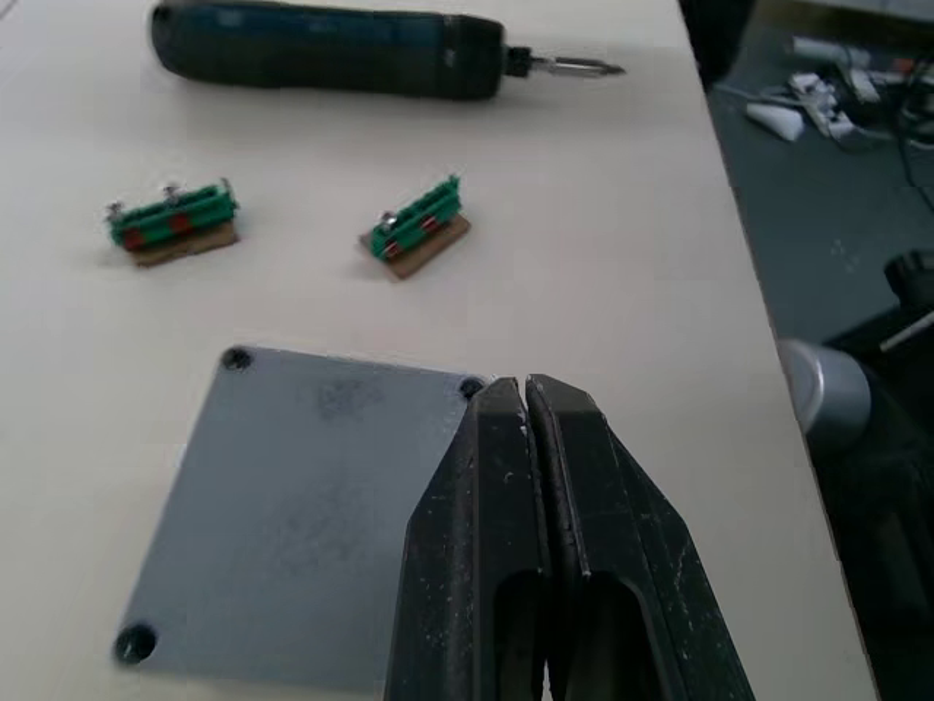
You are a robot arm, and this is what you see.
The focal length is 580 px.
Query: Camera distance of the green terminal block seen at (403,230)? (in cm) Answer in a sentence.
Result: From the viewpoint of this photo, the green terminal block seen at (403,230) is 22.0 cm away.
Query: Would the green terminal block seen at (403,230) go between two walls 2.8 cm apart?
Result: yes
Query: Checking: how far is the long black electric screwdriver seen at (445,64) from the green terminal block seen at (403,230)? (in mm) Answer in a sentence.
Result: distance from the long black electric screwdriver seen at (445,64) to the green terminal block seen at (403,230) is roughly 98 mm
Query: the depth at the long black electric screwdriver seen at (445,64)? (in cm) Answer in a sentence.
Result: The long black electric screwdriver seen at (445,64) appears at a camera distance of 26.5 cm.
